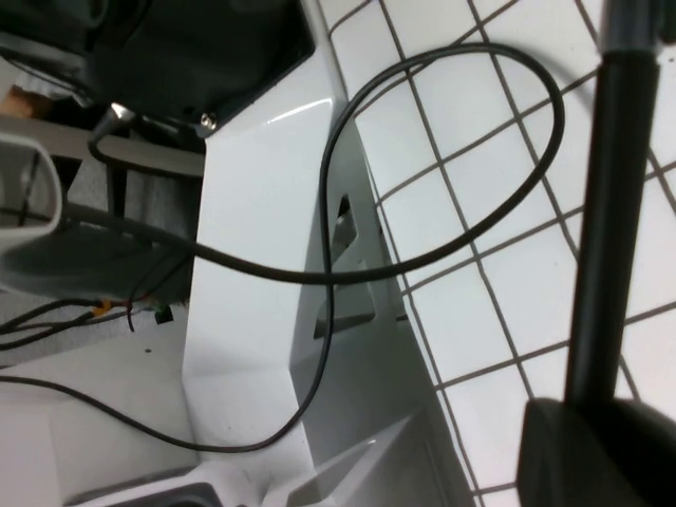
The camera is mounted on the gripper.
- front-most of the surface at 635,394, the surface at 427,160: the surface at 635,394
- the surface at 425,313 z distance from camera: 33.1 cm
- the surface at 470,166 distance from viewpoint: 32.0 cm
- range the surface at 414,31 to the surface at 425,313: 15.1 cm
- the surface at 414,31 range from camera: 34.4 cm
